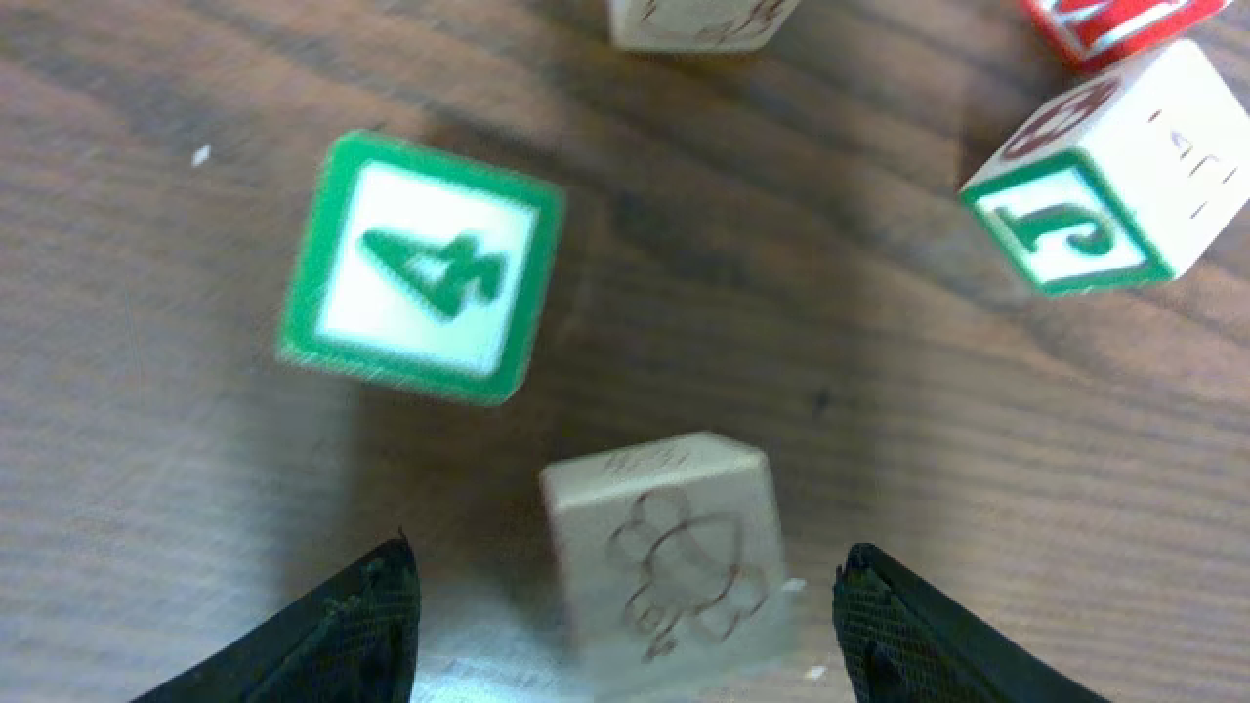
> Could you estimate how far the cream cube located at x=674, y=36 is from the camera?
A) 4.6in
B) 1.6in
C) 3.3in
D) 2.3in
A
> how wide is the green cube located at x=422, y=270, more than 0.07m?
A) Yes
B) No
B
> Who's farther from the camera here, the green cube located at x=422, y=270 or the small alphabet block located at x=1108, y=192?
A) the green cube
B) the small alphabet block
B
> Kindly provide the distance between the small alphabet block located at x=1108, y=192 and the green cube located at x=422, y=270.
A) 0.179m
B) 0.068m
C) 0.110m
C
